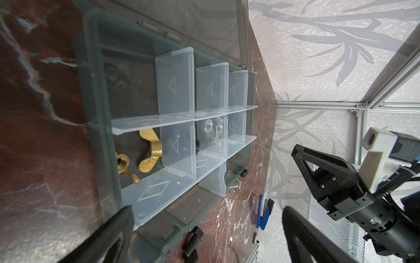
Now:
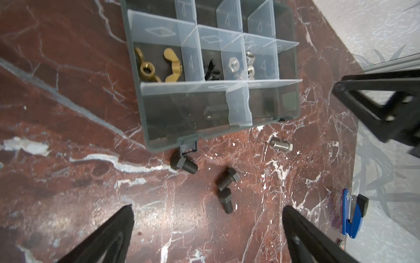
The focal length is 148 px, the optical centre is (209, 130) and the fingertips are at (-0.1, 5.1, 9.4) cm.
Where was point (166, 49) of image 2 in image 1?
[143, 127]
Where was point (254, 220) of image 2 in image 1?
[209, 259]
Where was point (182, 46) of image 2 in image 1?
[168, 125]
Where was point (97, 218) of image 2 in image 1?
out of view
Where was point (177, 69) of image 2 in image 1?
[158, 153]
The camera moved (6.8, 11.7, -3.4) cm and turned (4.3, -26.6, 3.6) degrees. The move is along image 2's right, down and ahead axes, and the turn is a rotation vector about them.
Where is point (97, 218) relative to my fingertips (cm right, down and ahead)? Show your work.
Match in image 1: out of view, so can't triangulate
Depth ≈ 17.8 cm
Right of the camera ≈ -13.6 cm
Down from the camera ≈ 9.9 cm
From the fingertips = (right, down, depth) − fingertips = (-13.6, 9.9, 17.8) − (-0.1, 5.1, 9.4) = (-13.5, 4.8, 8.4) cm
Between the fingers? no
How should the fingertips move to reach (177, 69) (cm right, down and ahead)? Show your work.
Match in image 1: (158, 153)
Lens distortion: small
Without the rotation = (158, 153) rotated by (-4.3, 26.6, -3.6) degrees = (230, 164)
Parallax in y = 164 − 69 = 95 px
Pixels from centre = 164 − 130 = 34 px
Depth = (focal length × move down − pixels from centre × move ahead) ÷ parallax = (148 × 11.7 − 34 × (-3.4)) ÷ 95 = (1731.6 − (-115.6)) ÷ 95 = 1847.2 ÷ 95 = 19.4 cm
Right of the camera ≈ -4.2 cm
Down from the camera ≈ -7.5 cm
From the fingertips = (right, down, depth) − fingertips = (-4.2, -7.5, 19.4) − (-0.1, 5.1, 9.4) = (-4.1, -12.6, 10.0) cm
Between the fingers? no
